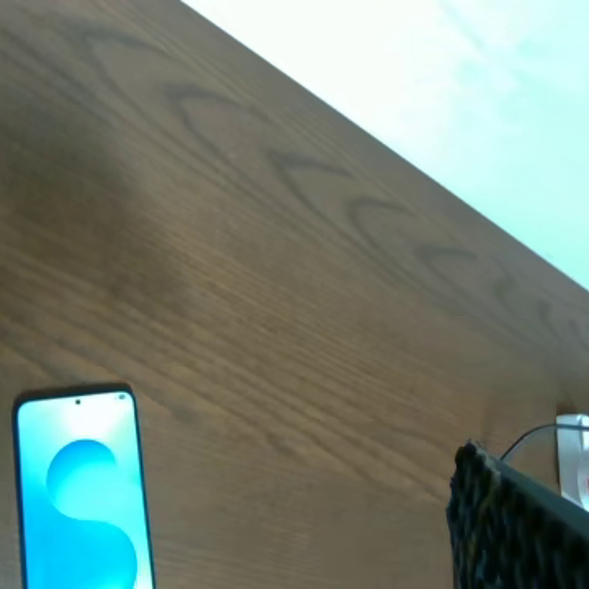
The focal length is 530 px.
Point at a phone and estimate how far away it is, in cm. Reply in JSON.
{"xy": [76, 424], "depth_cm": 32.0}
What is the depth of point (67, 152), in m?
0.37
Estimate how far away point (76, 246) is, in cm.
35.7
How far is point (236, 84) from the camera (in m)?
0.48
